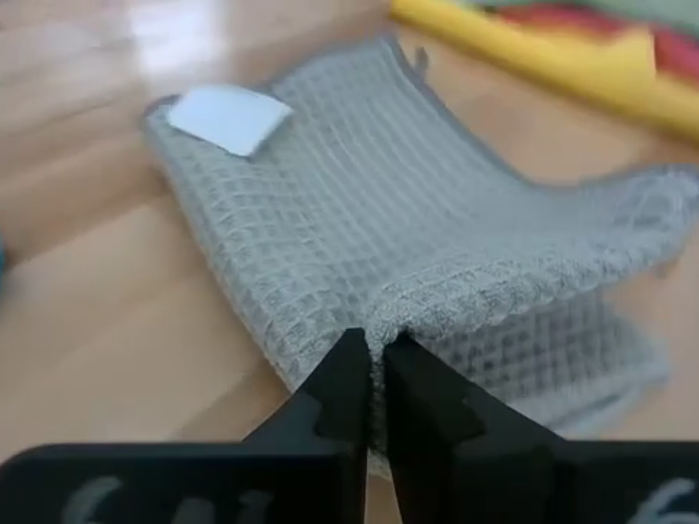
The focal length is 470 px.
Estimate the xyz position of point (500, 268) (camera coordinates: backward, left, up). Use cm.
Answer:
(-12.1, -3.8, -0.2)

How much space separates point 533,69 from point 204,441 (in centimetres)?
30.3

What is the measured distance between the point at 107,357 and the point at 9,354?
2.9 cm

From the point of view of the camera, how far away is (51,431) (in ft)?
0.412

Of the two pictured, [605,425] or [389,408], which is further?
[605,425]

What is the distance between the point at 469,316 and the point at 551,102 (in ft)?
0.802

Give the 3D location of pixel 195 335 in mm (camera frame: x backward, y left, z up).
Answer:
(-153, 51, -24)

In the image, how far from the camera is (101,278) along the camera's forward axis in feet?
0.531

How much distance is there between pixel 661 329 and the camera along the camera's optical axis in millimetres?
187

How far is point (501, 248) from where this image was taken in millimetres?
132

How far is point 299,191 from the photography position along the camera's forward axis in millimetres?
190

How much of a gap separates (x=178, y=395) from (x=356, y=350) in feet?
0.244

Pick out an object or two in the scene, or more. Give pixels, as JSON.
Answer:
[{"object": "grey weave", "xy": [439, 248]}]

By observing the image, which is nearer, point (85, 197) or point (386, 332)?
point (386, 332)

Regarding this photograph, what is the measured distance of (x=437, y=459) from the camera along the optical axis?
6.3cm

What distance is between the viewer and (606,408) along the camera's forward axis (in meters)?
0.157

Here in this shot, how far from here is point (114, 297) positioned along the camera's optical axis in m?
0.158

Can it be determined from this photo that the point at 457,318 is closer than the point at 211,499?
No
